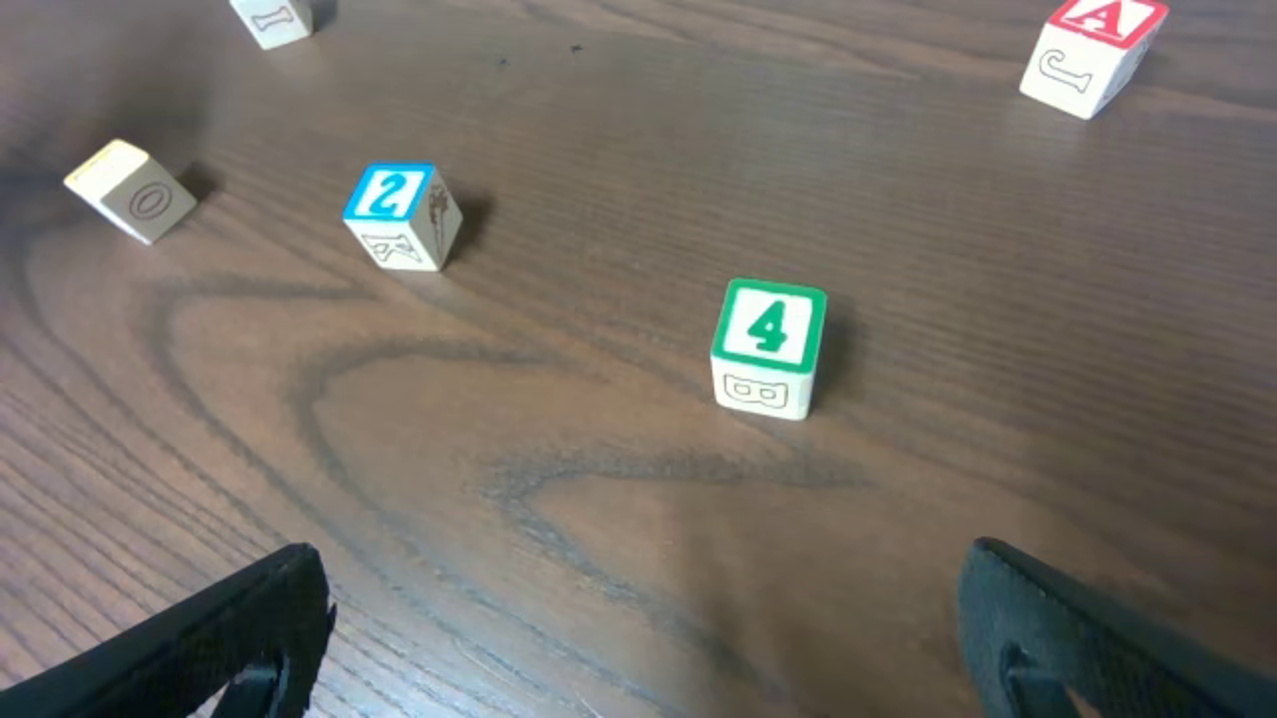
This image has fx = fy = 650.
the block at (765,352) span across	2.9 cm.
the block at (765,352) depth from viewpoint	18.5 cm.
